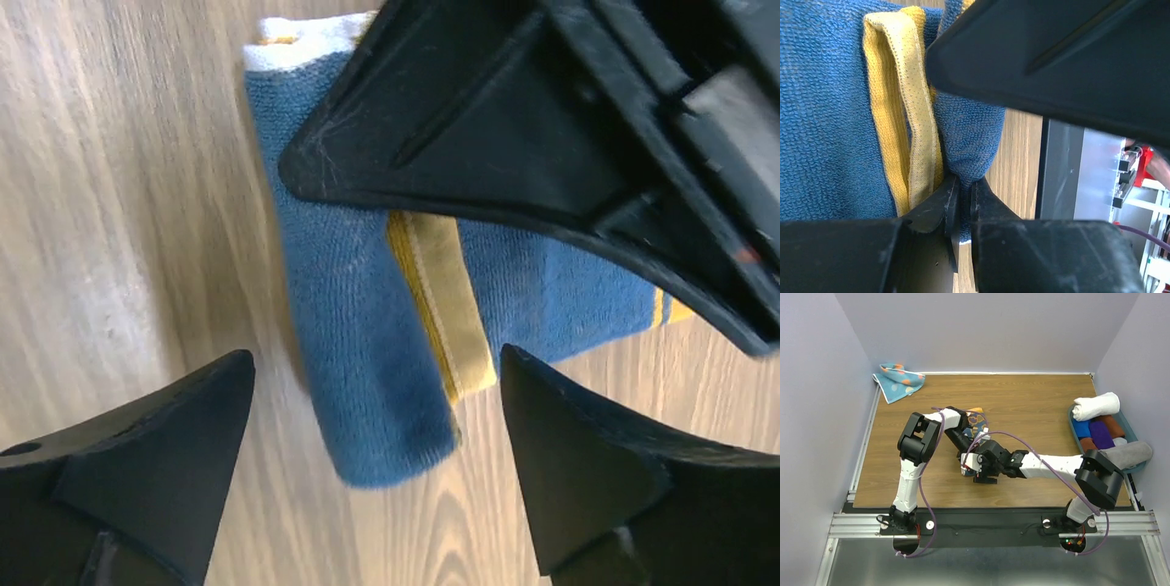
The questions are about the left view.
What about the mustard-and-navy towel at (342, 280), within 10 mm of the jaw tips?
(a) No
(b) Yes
a

